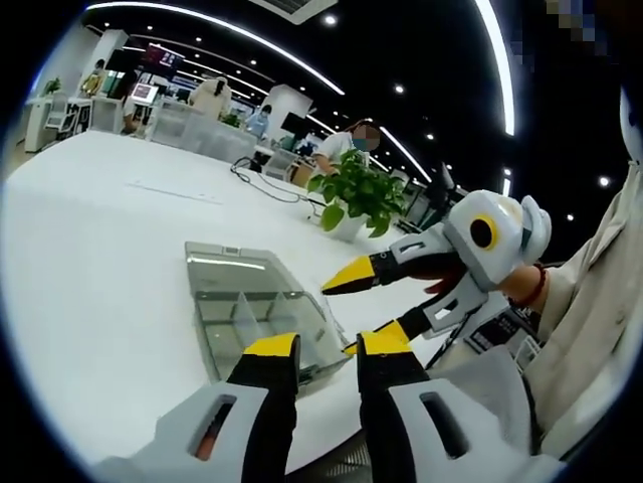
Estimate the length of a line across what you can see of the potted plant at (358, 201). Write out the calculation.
Physical size ≈ 27.1 cm
Endpoints: (328, 176), (388, 226)
Apparent size = sqrt((388 - 328)^2 + (226 - 176)^2) = 78 px
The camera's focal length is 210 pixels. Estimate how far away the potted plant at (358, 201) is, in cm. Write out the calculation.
Distance from the camera = focal length * physical size / apparent size = 210 * 27.1 / 78 = 73.0 cm
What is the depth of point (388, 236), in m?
1.392
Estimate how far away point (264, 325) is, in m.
0.256
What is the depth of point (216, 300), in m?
0.210
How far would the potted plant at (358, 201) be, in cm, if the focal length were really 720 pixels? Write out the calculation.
Distance from the camera = focal length * physical size / apparent size = 720 * 27.1 / 78 = 250.2 cm
